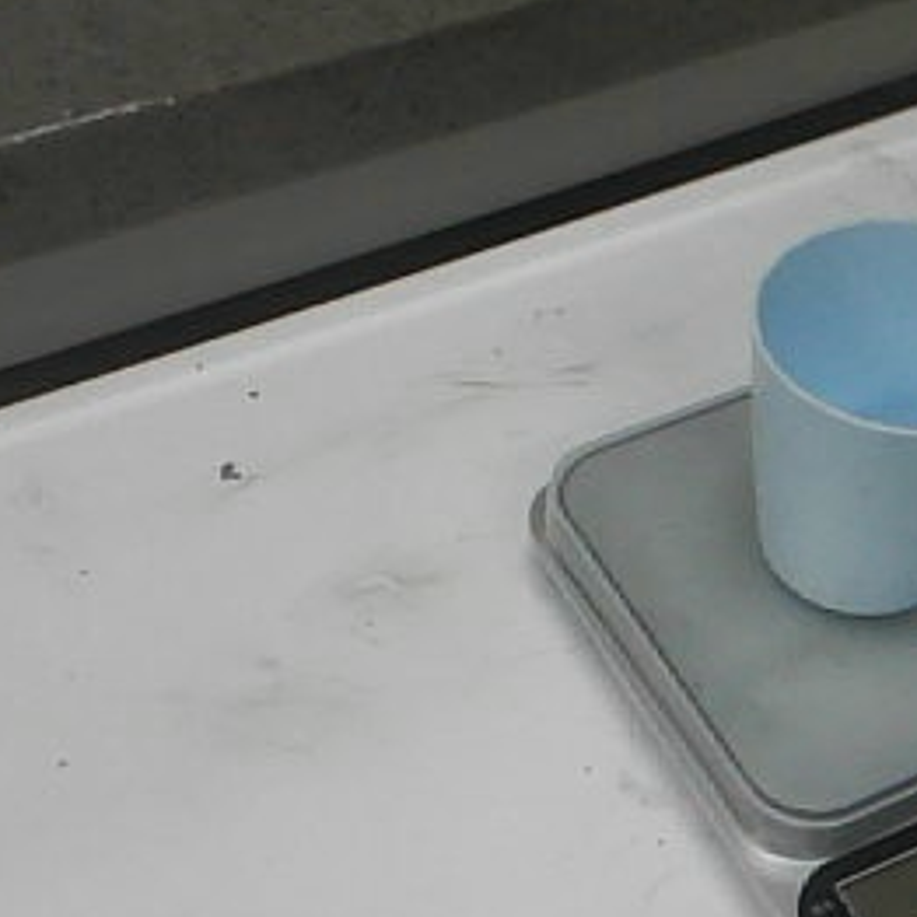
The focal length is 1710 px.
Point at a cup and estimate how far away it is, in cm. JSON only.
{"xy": [904, 337], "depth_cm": 44.2}
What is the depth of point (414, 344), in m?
0.581
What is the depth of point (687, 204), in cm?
62.7
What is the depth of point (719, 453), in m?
0.498
